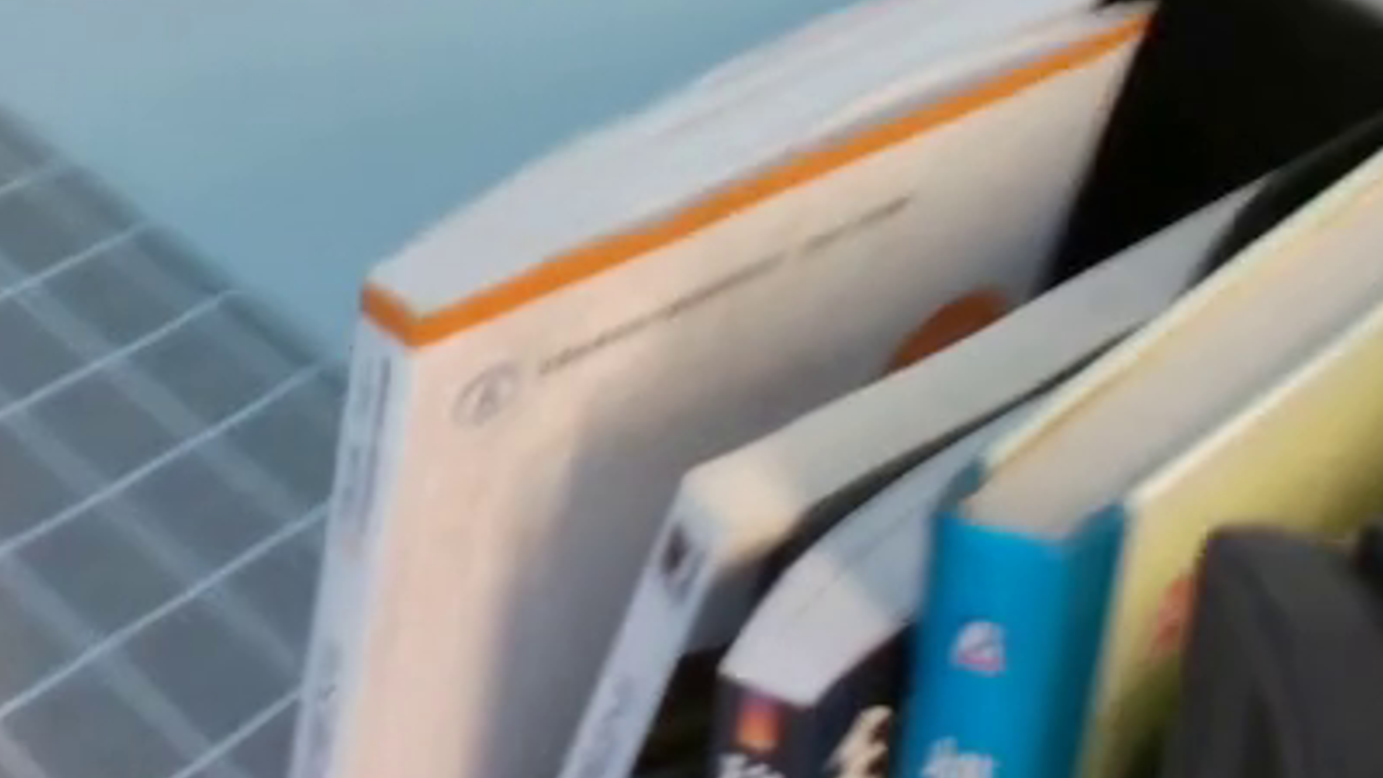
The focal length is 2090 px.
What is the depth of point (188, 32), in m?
0.723
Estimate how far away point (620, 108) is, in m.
0.604
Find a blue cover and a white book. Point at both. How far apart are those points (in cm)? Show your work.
Blue cover: at (1011, 624), depth ≈ 28.6 cm
White book: at (765, 499), depth ≈ 32.2 cm
Offset in the image plane ≈ 3.0 cm
Depth offset = 32.2 - 28.6 = 3.6 cm
Straight-line distance = √(offset in the image plane² + depth offset²) = √(3.0² + 3.6²) = 4.7 cm
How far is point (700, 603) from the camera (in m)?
0.326
